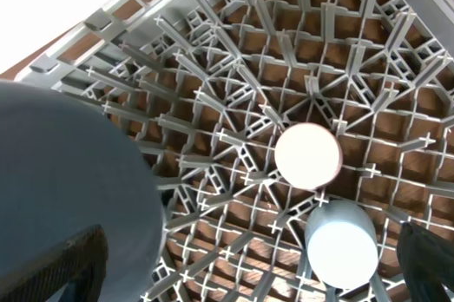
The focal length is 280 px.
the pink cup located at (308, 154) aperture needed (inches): 2.4
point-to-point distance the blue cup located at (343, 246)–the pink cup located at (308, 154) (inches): 3.3
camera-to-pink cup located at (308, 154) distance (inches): 9.9
